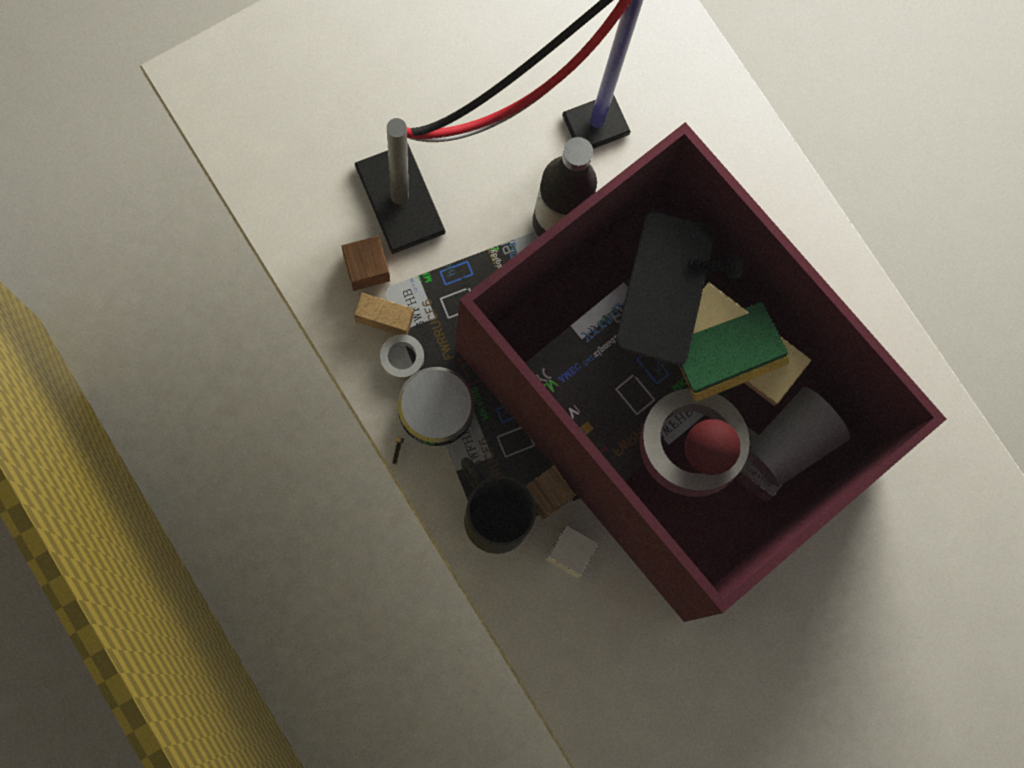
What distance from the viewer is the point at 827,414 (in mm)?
1580

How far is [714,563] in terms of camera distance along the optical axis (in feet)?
5.434

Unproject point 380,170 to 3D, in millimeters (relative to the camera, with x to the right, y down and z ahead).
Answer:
(-152, -246, 1712)

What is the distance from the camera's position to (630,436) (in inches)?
62.09

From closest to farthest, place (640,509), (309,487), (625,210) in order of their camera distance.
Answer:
(640,509), (625,210), (309,487)

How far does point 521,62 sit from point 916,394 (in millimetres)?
622

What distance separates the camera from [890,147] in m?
2.446

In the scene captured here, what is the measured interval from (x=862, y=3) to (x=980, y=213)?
1.333 ft

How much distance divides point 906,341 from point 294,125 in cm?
75.5

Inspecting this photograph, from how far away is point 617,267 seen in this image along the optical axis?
171.7 centimetres

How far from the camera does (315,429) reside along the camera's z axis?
2299 millimetres

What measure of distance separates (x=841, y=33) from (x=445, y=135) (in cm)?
115.5

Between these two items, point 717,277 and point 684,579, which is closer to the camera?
point 684,579

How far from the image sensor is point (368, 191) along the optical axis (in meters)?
1.706

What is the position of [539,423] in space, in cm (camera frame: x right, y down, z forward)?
(2.9, 4.2, 156.6)

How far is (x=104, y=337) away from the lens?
2.308 m

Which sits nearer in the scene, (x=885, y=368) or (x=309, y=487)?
(x=885, y=368)
